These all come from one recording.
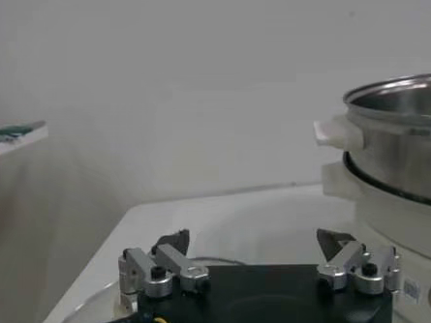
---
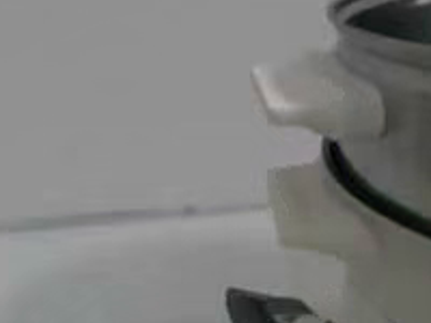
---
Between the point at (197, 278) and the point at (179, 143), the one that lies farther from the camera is the point at (179, 143).
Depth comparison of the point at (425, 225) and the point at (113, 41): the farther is the point at (113, 41).
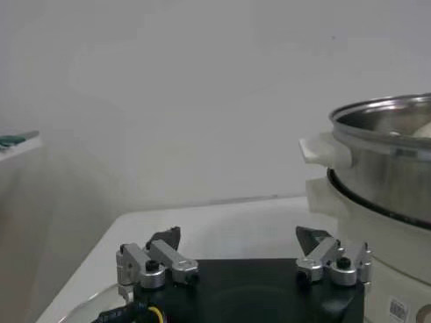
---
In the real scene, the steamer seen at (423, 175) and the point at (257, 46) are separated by 0.425 m, point to point.
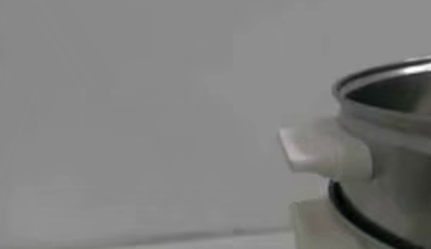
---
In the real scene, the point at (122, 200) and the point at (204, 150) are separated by 0.124 m, point to point.
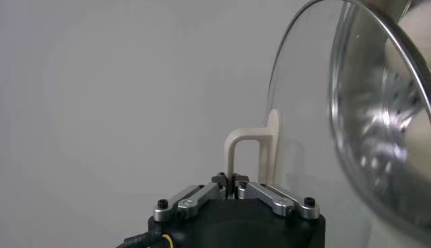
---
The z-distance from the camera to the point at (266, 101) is 0.474 m.
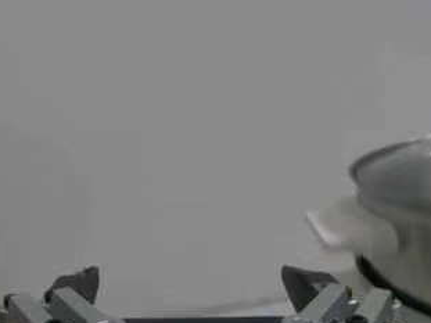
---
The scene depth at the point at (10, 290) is 0.612 m.
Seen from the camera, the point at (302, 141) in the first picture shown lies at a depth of 0.640 m.
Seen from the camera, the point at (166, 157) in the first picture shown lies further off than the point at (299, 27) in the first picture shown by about 0.117 m.
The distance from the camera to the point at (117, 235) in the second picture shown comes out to 0.630 m.
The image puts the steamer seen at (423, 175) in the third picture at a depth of 0.209 m.
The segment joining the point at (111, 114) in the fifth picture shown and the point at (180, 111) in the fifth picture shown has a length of 0.159 m.
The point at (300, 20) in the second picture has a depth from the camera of 0.625 m.
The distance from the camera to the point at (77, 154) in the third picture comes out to 0.652 m.
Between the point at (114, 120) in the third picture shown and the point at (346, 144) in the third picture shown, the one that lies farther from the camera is the point at (114, 120) in the third picture shown.
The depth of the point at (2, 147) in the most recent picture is 0.583 m.
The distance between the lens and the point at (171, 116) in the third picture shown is 0.612 m.
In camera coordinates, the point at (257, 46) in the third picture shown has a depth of 0.557 m.
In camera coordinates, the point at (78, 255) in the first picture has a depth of 0.798 m.
